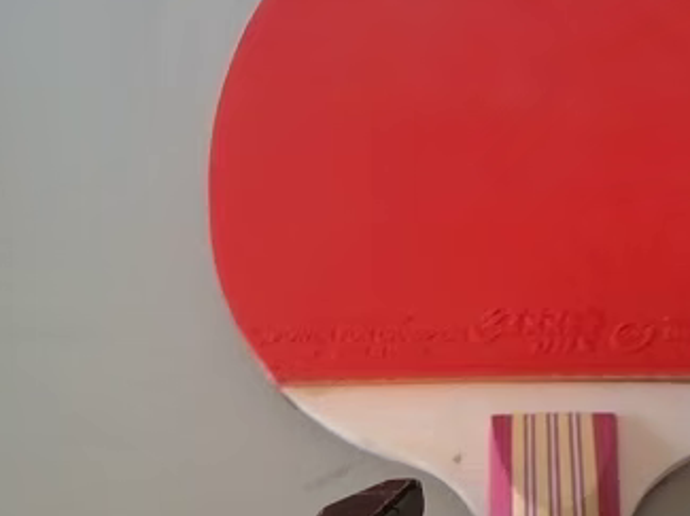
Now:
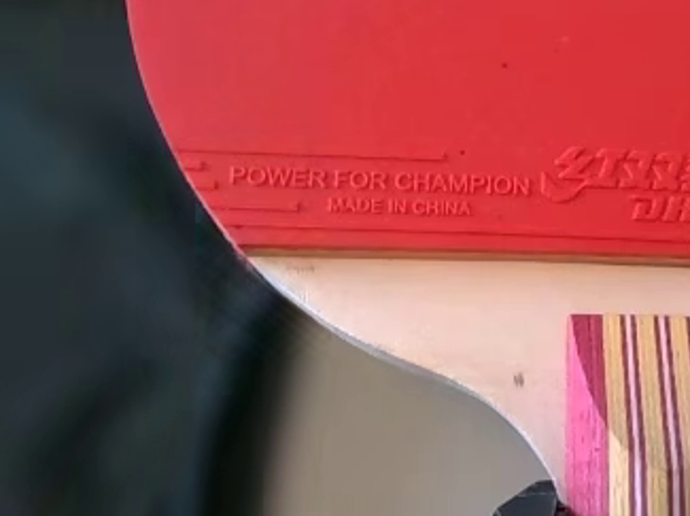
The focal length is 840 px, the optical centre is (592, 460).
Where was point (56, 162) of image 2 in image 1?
out of view
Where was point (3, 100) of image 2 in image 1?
out of view
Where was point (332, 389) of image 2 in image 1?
out of view
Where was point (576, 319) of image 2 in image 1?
moved
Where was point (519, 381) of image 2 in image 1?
moved
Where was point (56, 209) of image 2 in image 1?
out of view
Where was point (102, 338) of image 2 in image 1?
out of view
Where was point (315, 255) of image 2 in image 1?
moved
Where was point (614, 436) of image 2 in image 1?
moved
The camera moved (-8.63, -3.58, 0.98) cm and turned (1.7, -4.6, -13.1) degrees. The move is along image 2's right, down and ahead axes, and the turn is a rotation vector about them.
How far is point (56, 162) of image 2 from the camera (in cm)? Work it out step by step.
Match in image 1: out of view, so can't triangulate
Estimated depth ≈ 20.6 cm
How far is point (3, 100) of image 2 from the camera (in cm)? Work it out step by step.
Match in image 1: out of view, so can't triangulate
Estimated depth ≈ 21.3 cm
